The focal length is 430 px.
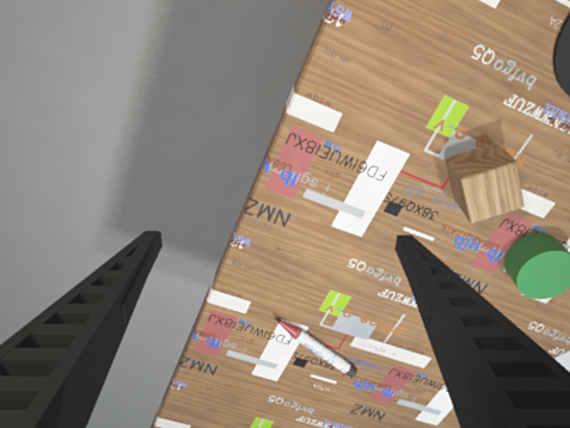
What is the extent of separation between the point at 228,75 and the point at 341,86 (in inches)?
25.42

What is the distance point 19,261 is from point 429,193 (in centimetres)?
115.0

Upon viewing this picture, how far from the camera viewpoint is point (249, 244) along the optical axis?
38.7 centimetres

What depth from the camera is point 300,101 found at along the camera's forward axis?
0.321 metres

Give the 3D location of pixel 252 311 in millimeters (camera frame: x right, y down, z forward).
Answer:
(-31, 94, 426)

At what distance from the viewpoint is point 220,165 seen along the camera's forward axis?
3.324 ft

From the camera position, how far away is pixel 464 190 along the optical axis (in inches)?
12.27

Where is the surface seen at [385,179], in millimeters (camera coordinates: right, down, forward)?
(82, -28, 352)

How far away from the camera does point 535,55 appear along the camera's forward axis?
0.985 feet

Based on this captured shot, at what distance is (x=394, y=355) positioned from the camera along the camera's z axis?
0.455m

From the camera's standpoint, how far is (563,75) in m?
0.303

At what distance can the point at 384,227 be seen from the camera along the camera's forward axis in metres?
0.376

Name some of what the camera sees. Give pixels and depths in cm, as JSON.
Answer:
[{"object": "block", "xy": [485, 182], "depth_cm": 30.8}, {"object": "marker", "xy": [319, 348], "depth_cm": 43.6}, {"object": "cylinder", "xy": [540, 266], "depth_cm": 36.1}]

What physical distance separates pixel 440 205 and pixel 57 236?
3.398 ft
